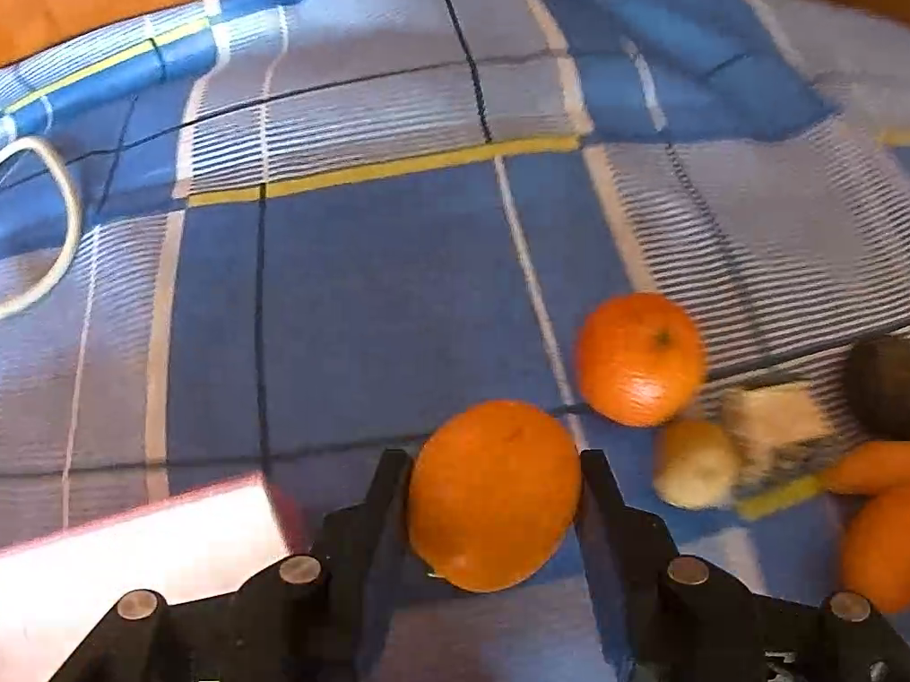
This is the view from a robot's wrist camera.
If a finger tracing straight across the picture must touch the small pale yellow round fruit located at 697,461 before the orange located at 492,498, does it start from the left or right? right
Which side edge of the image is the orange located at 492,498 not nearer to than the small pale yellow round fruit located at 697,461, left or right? right
